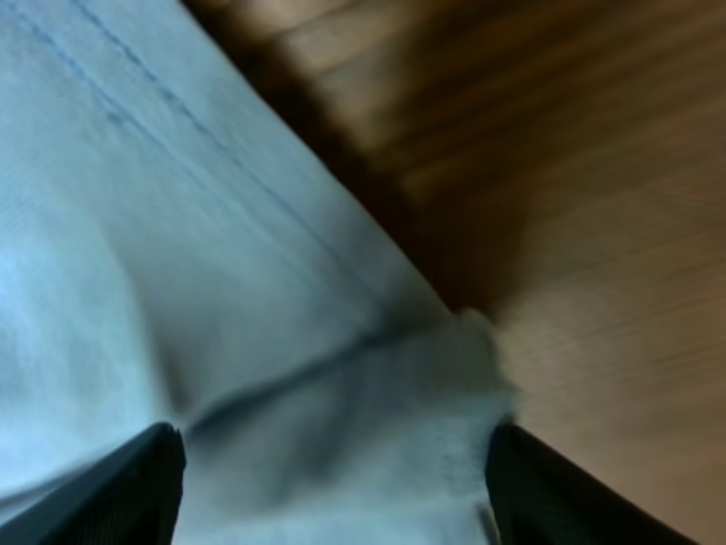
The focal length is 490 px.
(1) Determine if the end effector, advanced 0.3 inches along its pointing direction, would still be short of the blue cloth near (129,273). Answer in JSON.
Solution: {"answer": true}
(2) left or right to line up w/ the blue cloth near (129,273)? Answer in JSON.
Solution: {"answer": "left"}
